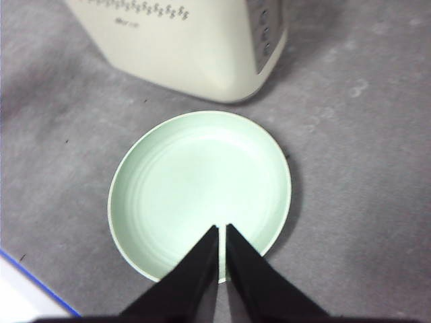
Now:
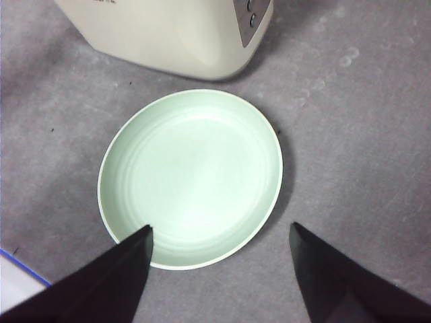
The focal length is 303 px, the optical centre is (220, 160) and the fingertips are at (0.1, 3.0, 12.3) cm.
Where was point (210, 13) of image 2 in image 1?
[228, 40]
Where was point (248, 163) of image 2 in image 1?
[256, 185]
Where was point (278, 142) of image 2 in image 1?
[287, 166]
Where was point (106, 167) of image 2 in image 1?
[117, 181]
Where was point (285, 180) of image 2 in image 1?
[292, 204]
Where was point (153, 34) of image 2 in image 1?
[171, 56]
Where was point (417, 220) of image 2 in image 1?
[422, 253]
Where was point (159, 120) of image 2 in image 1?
[172, 138]
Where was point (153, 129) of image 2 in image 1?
[165, 146]
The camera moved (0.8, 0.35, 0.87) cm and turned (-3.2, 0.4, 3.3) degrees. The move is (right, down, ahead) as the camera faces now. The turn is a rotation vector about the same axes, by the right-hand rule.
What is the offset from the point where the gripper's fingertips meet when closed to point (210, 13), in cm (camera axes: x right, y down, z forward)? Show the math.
In image 1: (228, 40)
Lens distortion: small, but there's too little parallax to triangulate reliably
Depth by eye ≈ 27.7 cm
Right of the camera = (x - centre x) * depth / focal length = (210 - 220) * 27.7 / 303 = -0.9 cm
Down from the camera = (y - centre y) * depth / focal length = (13 - 160) * 27.7 / 303 = -13.4 cm
From the fingertips = (right, down, depth) - fingertips = (-0.9, -13.4, 27.7) - (0.1, 3.0, 12.3) = (-1.0, -16.4, 15.4) cm
If I closed now, would that point be between the fingertips? no
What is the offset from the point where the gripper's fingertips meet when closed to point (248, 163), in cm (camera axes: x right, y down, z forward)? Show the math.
In image 1: (256, 185)
Lens distortion: small
With the camera's turn undone = (256, 185) rotated by (3.2, -0.4, -3.3) degrees = (255, 166)
Parallax in x = 255 - 248 = 7 px, too small to triangulate
Depth by eye ≈ 33.0 cm
Right of the camera = (x - centre x) * depth / focal length = (248 - 220) * 33.0 / 303 = 3.0 cm
Down from the camera = (y - centre y) * depth / focal length = (163 - 160) * 33.0 / 303 = 0.3 cm
From the fingertips = (right, down, depth) - fingertips = (3.0, 0.3, 33.0) - (0.1, 3.0, 12.3) = (2.9, -2.7, 20.7) cm
If I closed now, would that point be between the fingertips? no
